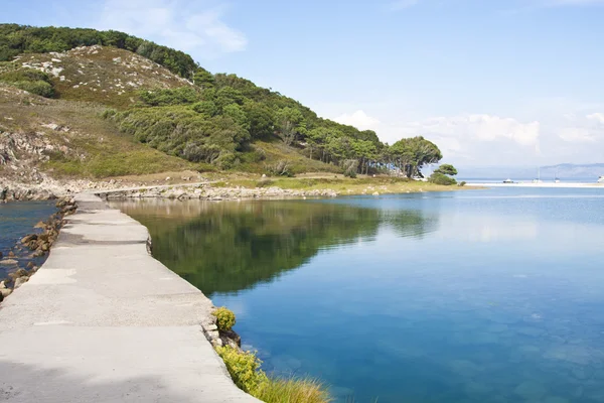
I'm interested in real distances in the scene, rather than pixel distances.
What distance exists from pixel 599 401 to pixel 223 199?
48983 millimetres

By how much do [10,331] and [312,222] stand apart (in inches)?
1061

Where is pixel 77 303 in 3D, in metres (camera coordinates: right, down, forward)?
(-4.52, 2.05, 10.36)

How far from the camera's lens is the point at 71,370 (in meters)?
6.61

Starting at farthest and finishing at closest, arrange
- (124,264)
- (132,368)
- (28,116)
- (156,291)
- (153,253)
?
1. (28,116)
2. (153,253)
3. (124,264)
4. (156,291)
5. (132,368)

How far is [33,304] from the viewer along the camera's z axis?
10.2 m

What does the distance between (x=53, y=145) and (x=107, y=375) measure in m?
60.5

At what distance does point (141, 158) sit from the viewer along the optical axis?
2544 inches

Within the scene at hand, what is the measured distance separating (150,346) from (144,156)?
60.5m

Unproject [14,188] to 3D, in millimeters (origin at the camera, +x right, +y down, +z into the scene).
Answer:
(-26578, -1164, 47719)

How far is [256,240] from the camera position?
86.2ft

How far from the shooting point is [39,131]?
61.2m

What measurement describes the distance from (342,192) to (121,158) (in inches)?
1107

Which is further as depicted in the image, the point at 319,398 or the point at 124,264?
the point at 124,264

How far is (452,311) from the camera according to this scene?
1386cm

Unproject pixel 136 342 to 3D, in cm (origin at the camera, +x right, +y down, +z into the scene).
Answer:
(-255, 216, 794)

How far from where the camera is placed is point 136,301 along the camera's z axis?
10.6 m

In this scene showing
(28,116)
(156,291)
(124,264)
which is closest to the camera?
(156,291)

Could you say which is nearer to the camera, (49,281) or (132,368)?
(132,368)

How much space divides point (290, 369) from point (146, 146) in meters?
63.6

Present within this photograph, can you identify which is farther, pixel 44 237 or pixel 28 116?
pixel 28 116

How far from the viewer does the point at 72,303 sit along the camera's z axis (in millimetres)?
10344

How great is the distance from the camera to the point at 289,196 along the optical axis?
203 feet
